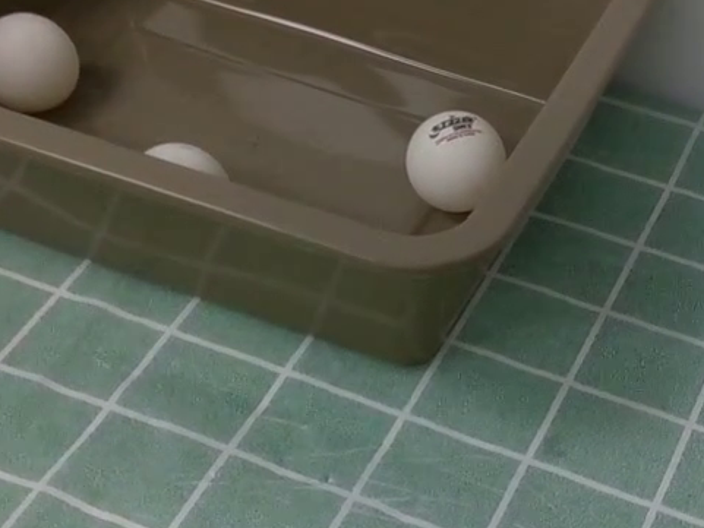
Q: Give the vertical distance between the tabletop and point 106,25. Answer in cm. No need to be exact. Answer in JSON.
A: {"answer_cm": 0}
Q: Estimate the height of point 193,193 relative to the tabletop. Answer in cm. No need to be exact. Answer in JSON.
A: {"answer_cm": 9}
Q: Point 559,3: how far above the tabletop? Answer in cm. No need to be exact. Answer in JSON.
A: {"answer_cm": 4}
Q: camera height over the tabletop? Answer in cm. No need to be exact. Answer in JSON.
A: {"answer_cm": 37}
